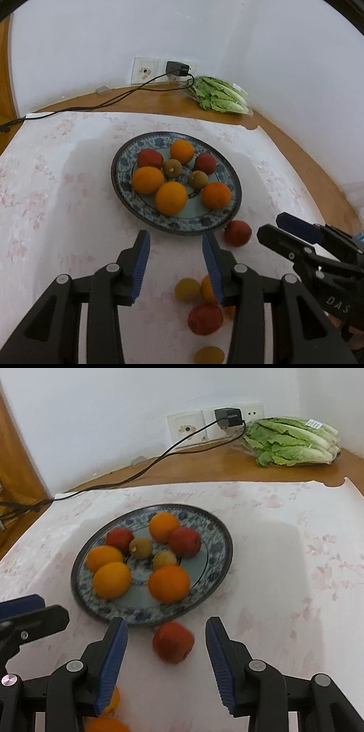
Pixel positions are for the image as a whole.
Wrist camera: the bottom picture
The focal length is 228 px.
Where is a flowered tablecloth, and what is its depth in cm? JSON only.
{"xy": [333, 574], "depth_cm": 18.0}
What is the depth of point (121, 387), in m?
0.380
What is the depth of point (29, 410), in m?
0.343
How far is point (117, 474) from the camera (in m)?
0.491
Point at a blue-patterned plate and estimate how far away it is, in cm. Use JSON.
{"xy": [214, 545], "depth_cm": 23.5}
